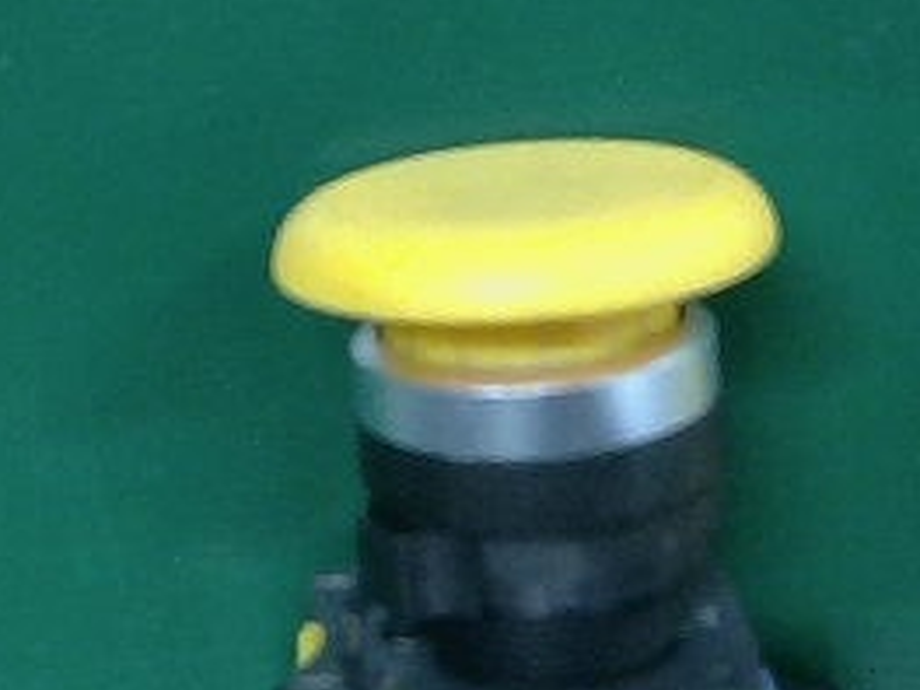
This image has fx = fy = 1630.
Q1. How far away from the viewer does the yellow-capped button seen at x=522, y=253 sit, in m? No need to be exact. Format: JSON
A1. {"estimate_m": 0.12}

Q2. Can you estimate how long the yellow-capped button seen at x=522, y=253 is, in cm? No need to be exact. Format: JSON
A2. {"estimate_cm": 4}

